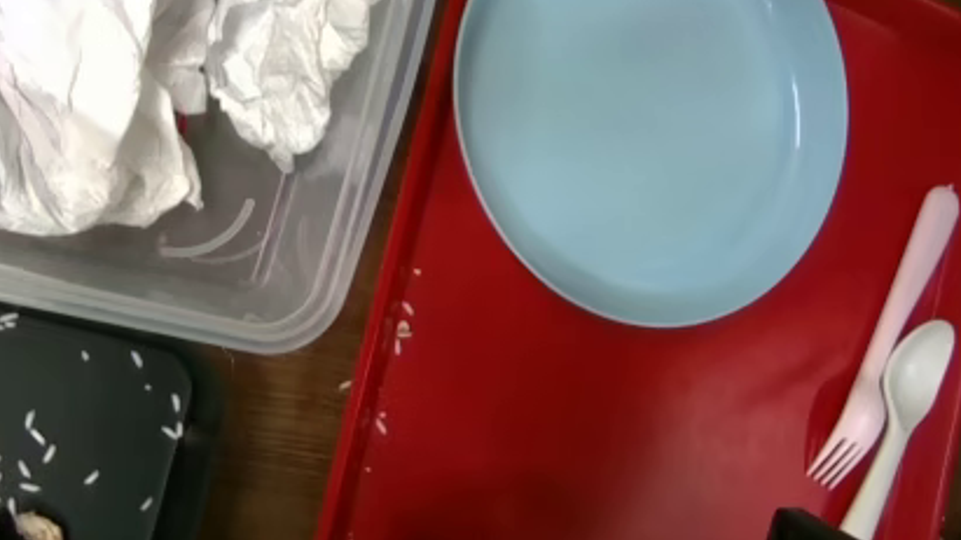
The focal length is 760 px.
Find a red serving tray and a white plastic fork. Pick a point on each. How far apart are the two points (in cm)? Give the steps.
Red serving tray: pixel (576, 452), depth ≈ 32.2 cm
White plastic fork: pixel (861, 419), depth ≈ 35.1 cm
Difference in the image plane ≈ 14.0 cm
Depth difference = 35.1 − 32.2 = 2.9 cm
Total distance = √(difference in the image plane² + depth difference²) = √(14.0² + 2.9²) = 14.3 cm
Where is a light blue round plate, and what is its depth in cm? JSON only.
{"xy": [655, 111], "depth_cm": 32.8}
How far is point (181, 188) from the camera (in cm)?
26.2
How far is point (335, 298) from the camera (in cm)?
19.0
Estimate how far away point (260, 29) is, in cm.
25.8
